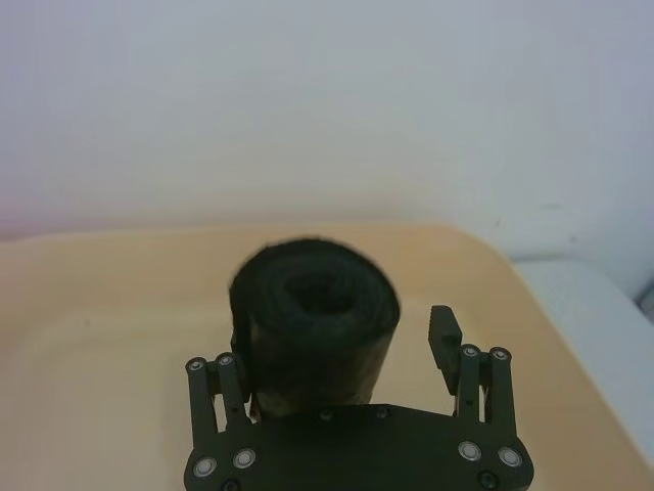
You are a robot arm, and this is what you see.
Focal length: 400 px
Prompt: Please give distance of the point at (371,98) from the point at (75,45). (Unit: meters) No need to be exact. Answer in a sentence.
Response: A straight line from the point at (371,98) to the point at (75,45) would be 0.17 m long.

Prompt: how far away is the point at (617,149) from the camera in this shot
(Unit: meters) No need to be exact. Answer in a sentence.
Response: Relative to the camera, the point at (617,149) sits at a depth of 0.30 m.

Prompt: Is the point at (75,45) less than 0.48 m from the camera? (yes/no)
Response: Yes

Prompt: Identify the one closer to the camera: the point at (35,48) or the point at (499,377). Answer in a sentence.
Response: Between the point at (35,48) and the point at (499,377), the one closer to the camera is the point at (499,377).

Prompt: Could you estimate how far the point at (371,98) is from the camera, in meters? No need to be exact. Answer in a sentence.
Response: The point at (371,98) is at a depth of 0.26 m.

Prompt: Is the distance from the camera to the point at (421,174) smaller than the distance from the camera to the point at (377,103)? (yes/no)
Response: No

